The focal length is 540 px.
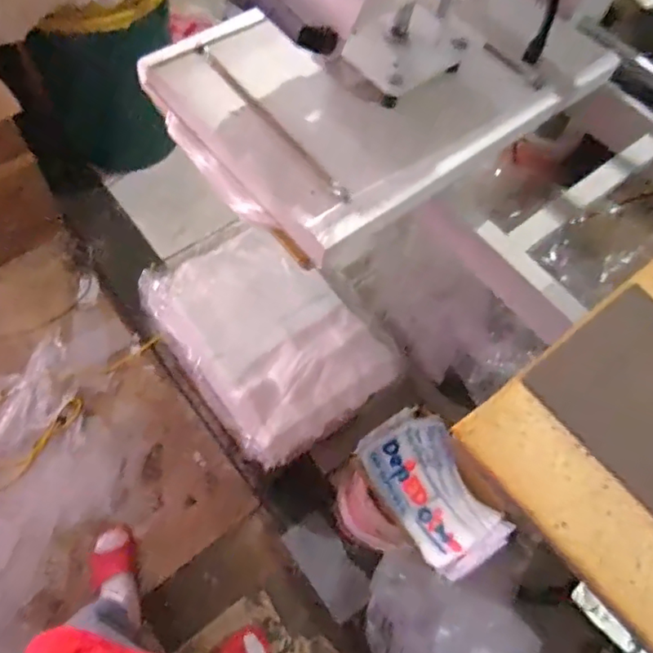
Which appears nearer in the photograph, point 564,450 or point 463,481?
point 564,450

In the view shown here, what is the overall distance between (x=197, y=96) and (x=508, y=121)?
17.52 inches

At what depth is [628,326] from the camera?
0.791m

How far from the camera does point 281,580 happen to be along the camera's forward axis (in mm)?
1355

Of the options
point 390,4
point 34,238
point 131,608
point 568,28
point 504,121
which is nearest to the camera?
point 390,4

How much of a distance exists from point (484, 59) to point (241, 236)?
1.891 feet

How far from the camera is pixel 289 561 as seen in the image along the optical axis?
136.8 centimetres

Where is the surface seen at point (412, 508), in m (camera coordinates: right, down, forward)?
(0.151, 0.330, 0.979)

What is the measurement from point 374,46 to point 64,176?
1280mm

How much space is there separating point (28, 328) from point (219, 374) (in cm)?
91.8

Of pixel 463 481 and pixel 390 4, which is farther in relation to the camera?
pixel 463 481

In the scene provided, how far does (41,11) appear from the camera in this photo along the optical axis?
1.295 meters

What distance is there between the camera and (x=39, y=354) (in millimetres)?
1532

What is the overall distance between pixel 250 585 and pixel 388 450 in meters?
0.637

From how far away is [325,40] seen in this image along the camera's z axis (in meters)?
0.612

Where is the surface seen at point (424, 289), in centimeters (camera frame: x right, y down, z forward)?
(23.6, -9.0, 136.6)

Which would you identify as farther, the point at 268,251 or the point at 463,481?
the point at 268,251

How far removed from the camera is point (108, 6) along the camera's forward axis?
1317 millimetres

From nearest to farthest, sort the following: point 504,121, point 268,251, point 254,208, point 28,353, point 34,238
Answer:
point 254,208 < point 504,121 < point 268,251 < point 28,353 < point 34,238

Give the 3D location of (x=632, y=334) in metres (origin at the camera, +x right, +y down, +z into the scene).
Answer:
(0.416, 0.012, 0.790)

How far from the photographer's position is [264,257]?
112.8 centimetres

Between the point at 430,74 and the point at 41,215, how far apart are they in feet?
4.610

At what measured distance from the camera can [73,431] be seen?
4.741 feet
